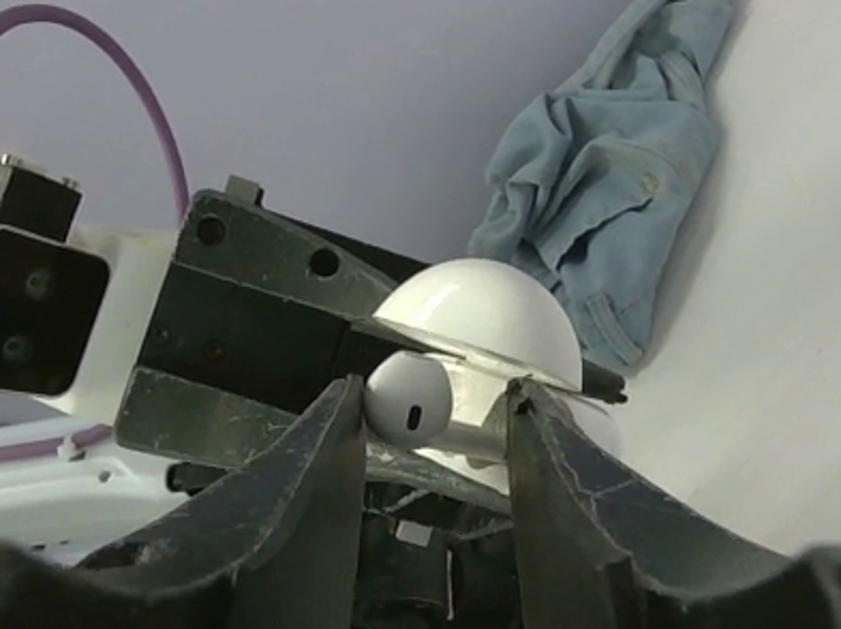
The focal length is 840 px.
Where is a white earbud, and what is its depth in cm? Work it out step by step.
Location: (407, 388)
Edges: (409, 354), (409, 448)
Span in the image = 448 - 354 = 94 px
Real span ~ 1.6 cm
Depth = focal length * real span / span in the image = 840 * 1.6 / 94 = 14.3 cm
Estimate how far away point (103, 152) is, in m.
0.64
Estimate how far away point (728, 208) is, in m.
0.57
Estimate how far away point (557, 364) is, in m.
0.14
